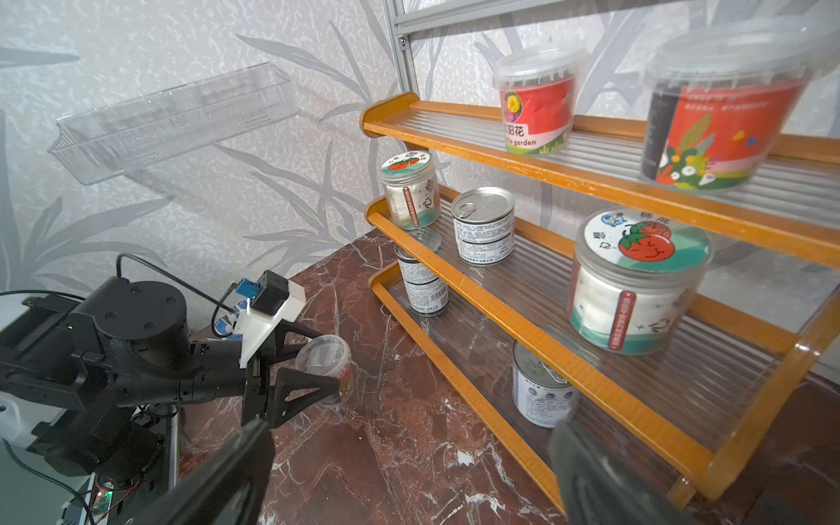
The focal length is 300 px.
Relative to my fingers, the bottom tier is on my right.
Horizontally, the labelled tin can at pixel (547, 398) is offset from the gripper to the right.
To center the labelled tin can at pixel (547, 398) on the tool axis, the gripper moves 14.4 cm to the right and 17.1 cm down.
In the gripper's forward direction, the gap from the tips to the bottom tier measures 31.1 cm.
